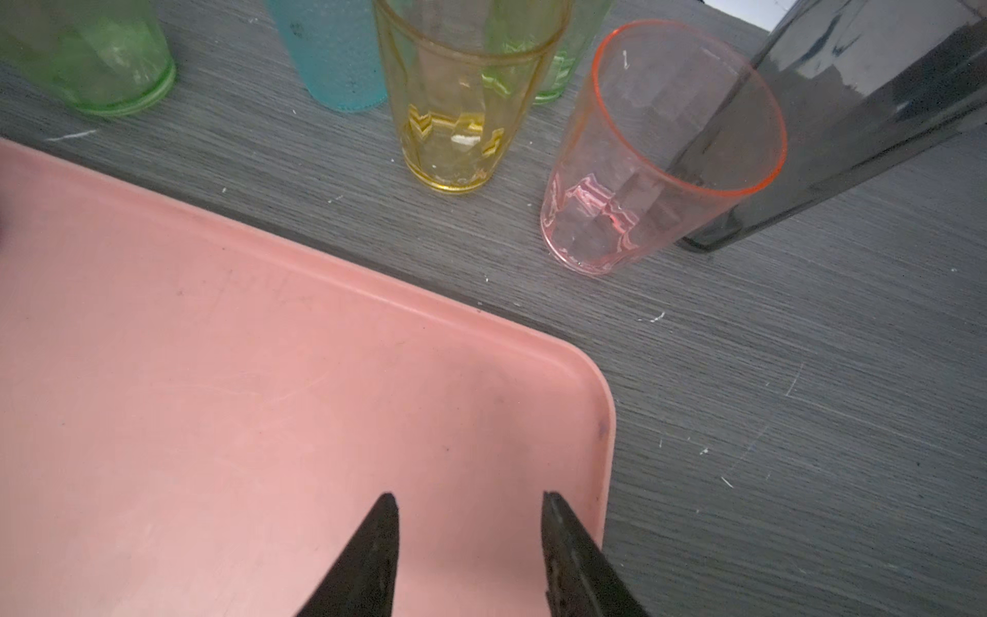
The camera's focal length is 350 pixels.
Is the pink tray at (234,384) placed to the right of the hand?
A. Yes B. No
B
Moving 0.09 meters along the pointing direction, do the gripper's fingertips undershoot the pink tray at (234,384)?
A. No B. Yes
A
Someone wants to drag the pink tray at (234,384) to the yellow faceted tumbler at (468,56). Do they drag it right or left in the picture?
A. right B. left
A
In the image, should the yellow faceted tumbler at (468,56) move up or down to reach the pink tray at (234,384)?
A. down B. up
A
